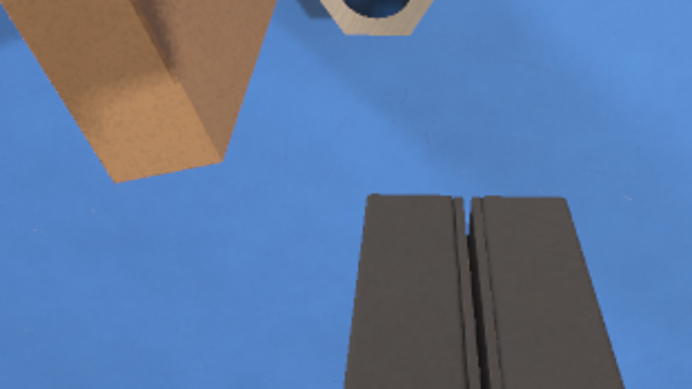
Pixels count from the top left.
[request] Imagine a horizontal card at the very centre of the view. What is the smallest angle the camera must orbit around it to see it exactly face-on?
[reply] 43°
